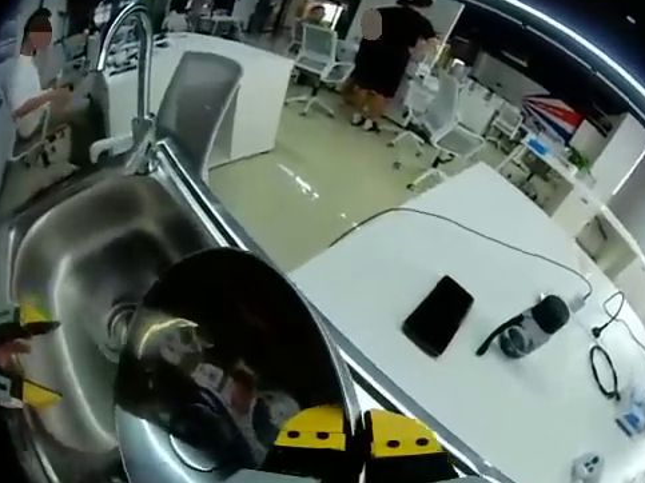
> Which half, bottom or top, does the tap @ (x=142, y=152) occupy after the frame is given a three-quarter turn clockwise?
bottom
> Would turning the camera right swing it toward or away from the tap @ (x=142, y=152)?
away from
